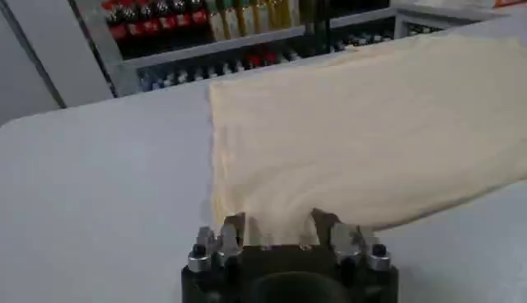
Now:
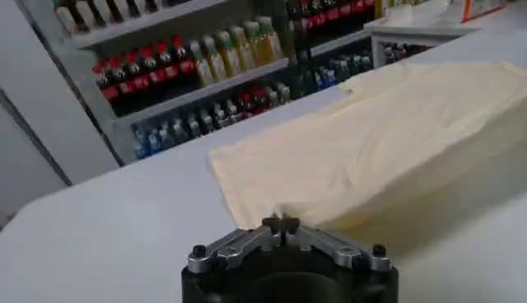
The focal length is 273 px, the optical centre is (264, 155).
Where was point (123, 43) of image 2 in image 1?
out of view
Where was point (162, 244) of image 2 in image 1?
[126, 166]
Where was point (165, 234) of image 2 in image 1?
[132, 157]
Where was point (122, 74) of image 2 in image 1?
[132, 14]
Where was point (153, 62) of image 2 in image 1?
[165, 7]
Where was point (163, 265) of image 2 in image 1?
[120, 183]
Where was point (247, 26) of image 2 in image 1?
out of view
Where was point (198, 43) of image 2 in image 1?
out of view
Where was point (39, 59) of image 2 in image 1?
out of view
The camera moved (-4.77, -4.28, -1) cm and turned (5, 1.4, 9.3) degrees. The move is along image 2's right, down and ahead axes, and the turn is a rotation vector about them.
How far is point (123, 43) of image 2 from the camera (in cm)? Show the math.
Same point in image 1: out of view, so can't triangulate
Depth ≈ 140.1 cm
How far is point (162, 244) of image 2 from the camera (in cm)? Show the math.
Same point in image 1: (126, 166)
Lens distortion: small
Corrected for the turn = (126, 166) rotated by (-5, -1.4, -9.3) degrees = (122, 214)
Parallax in x = 122 − 162 = -40 px
Pixels from centre = 122 − 264 = -142 px
Depth = (focal length × move right − pixels from centre × move ahead) ÷ parallax = (273 × (-4.77) − (-142) × (-1)) ÷ (-40) = (-1302.21 − 142) ÷ (-40) = -1444.21 ÷ (-40) = 36.1 cm
